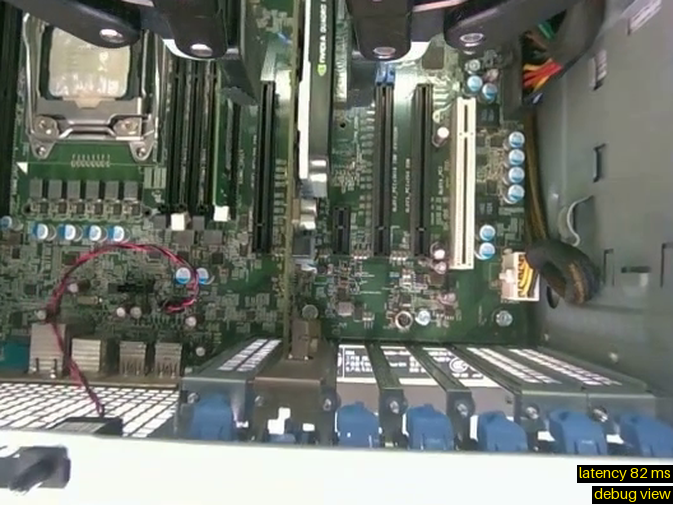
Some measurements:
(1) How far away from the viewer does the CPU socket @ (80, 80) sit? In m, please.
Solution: ~0.262 m
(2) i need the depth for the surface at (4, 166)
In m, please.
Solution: ~0.264 m
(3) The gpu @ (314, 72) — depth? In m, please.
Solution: ~0.189 m
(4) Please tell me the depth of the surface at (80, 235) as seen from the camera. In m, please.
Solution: ~0.263 m
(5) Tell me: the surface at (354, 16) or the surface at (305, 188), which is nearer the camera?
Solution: the surface at (354, 16)
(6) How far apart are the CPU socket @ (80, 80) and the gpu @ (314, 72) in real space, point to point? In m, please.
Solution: ~0.149 m
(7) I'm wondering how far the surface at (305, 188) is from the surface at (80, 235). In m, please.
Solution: ~0.140 m
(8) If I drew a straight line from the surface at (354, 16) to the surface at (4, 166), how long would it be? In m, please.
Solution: ~0.252 m
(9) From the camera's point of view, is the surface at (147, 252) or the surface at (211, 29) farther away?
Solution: the surface at (147, 252)
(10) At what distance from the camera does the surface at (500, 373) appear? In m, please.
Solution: ~0.183 m
